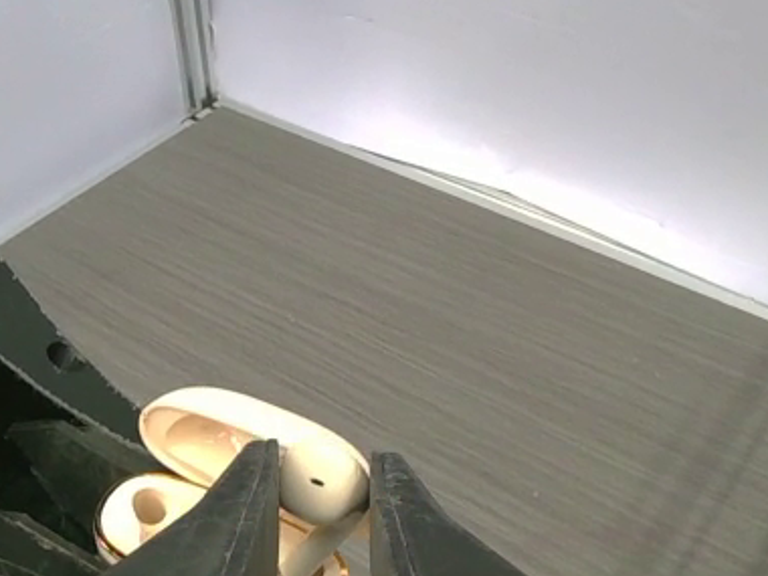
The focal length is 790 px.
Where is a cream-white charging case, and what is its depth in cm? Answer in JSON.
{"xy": [197, 429], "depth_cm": 16.8}
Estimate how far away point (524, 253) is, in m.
0.698
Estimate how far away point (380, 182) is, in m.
0.773
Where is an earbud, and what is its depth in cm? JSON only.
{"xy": [322, 480], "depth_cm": 14.4}
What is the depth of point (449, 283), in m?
0.672
